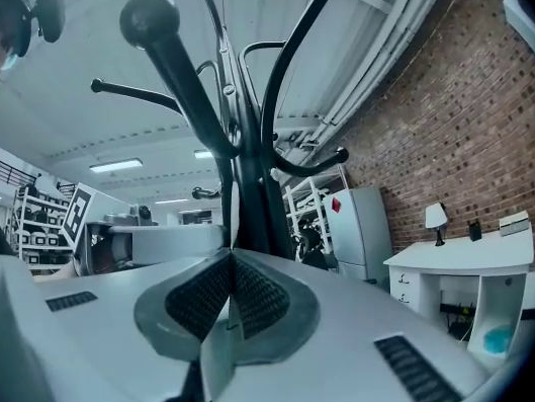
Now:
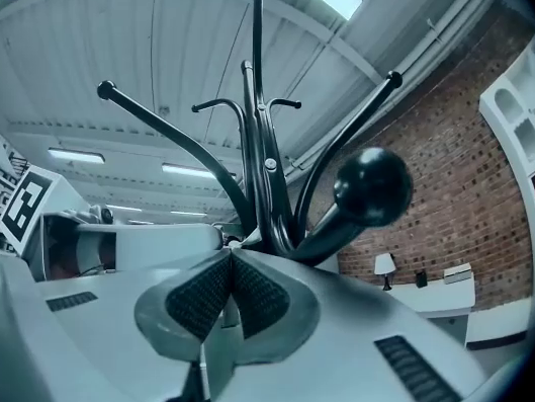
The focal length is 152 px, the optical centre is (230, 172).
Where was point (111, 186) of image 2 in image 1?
[155, 185]
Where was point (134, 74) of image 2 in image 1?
[142, 77]
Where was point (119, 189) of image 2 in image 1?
[163, 186]
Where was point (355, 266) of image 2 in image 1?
[405, 222]
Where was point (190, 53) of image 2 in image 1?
[186, 39]
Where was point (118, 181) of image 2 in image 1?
[160, 179]
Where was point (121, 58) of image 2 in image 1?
[126, 67]
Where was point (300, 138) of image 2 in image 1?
[325, 92]
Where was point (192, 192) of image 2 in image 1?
hidden
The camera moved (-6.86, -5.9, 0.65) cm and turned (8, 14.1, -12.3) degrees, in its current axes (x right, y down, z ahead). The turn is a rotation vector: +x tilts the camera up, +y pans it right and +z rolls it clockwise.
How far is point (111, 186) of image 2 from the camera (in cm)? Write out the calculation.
Match in image 1: (155, 185)
Lens distortion: too large to triangulate
Estimated depth ≈ 342.1 cm
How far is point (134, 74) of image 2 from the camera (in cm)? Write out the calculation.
Match in image 1: (142, 77)
Lens distortion: too large to triangulate
Estimated depth ≈ 128.7 cm
